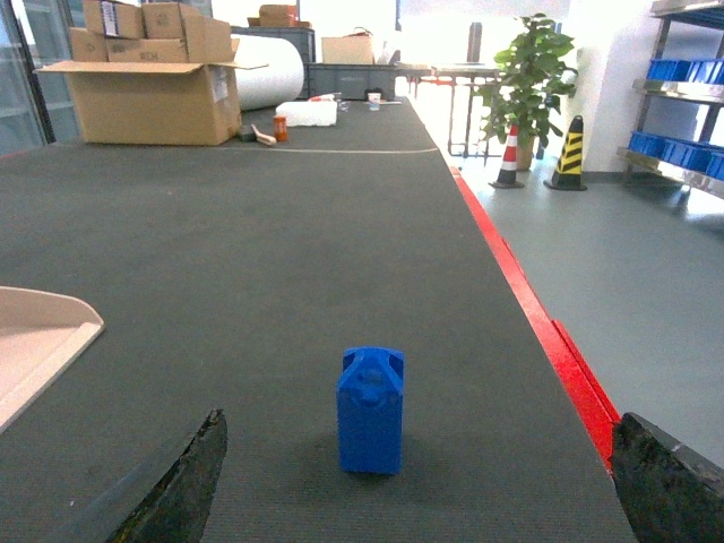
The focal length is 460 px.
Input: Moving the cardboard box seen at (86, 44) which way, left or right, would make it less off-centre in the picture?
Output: right
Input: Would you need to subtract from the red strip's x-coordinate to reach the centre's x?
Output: yes
